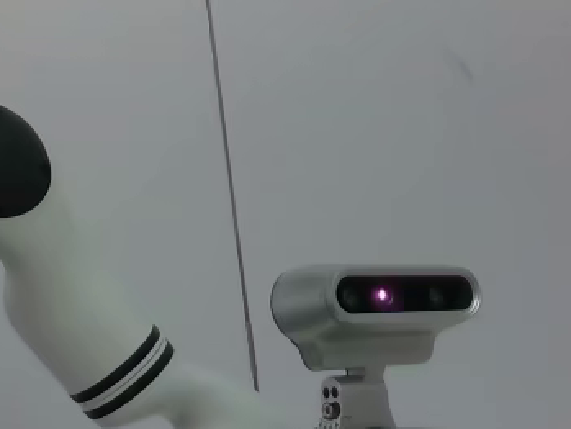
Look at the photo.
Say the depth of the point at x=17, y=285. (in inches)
19.9 in.
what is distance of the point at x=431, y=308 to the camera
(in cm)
50.1 cm.
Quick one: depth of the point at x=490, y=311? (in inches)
35.1 in.
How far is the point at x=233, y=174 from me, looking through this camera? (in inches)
34.0 in.
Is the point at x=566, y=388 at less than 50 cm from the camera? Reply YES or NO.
NO.
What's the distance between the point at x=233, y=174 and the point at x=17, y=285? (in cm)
37.8 cm.
